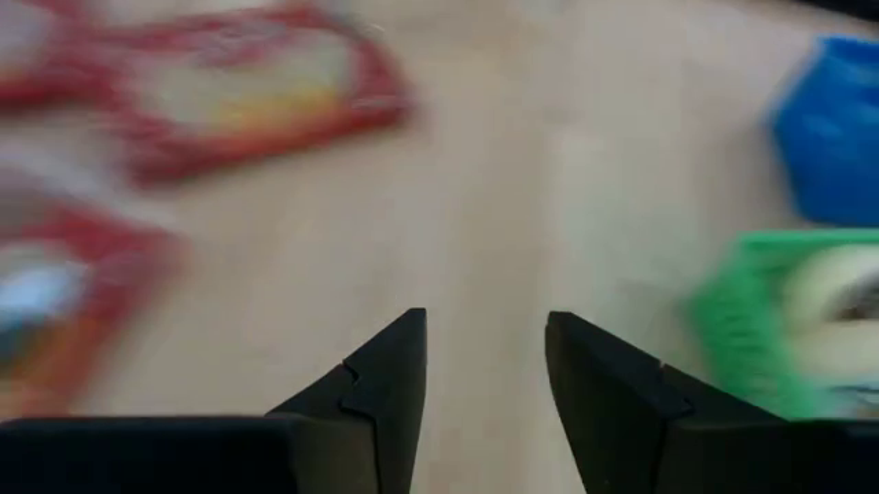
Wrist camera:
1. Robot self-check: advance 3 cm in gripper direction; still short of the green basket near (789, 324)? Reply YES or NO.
YES
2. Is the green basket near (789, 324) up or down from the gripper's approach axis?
It's down in the gripper's frame.
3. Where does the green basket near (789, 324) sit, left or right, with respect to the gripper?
The green basket near (789, 324)? right.
